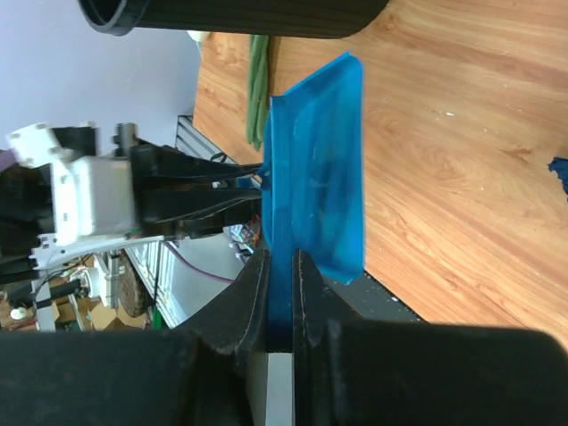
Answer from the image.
From the lens, the surface at <227, 122> is about 69.5 centimeters away.
For the surface at <476, 160> versus the surface at <142, 63>, closer to the camera is the surface at <476, 160>.
Of the surface at <112, 316> and the surface at <555, 279>, the shallower in depth is the surface at <555, 279>.
In camera coordinates, the surface at <465, 247> has a depth of 38.1 centimeters.
The surface at <464, 123> appears at a camera distance of 36.3 centimeters.
